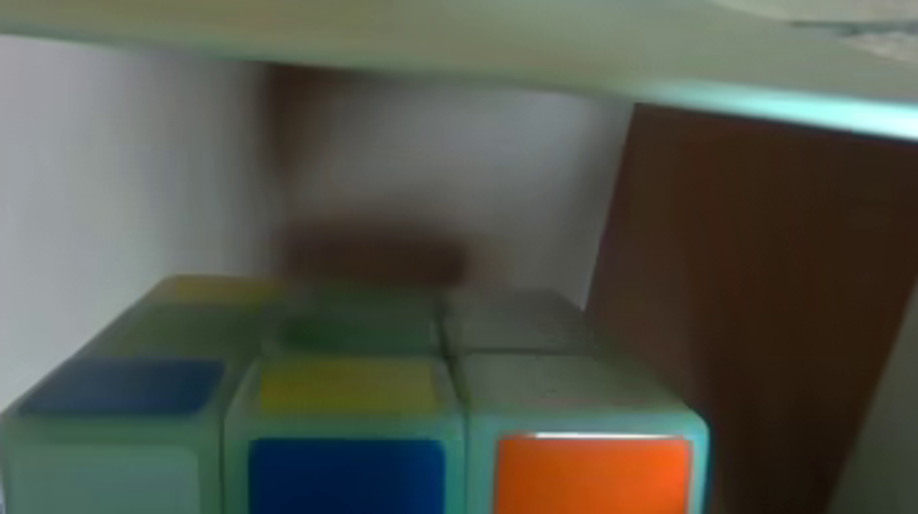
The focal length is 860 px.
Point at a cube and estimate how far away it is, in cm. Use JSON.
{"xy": [341, 444], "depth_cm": 6.3}
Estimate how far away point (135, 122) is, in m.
0.148
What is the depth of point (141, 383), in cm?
7.1
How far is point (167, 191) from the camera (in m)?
0.153
